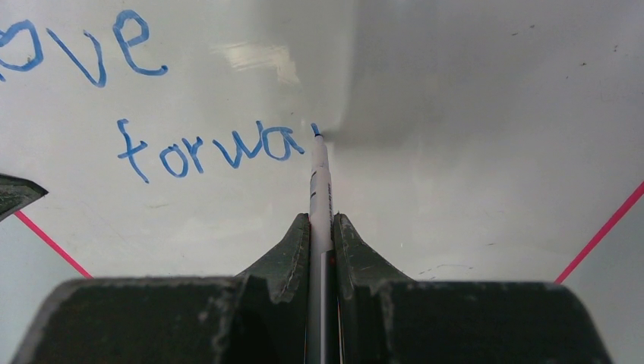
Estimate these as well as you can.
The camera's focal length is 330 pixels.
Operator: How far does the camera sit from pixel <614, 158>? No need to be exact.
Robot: 7 inches
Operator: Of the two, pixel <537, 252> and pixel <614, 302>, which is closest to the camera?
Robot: pixel <537, 252>
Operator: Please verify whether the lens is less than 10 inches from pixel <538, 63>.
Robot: yes
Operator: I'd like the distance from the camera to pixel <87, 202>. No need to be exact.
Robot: 9 inches
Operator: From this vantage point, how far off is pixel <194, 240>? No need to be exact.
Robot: 10 inches
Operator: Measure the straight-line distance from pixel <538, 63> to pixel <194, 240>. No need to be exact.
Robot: 10 inches
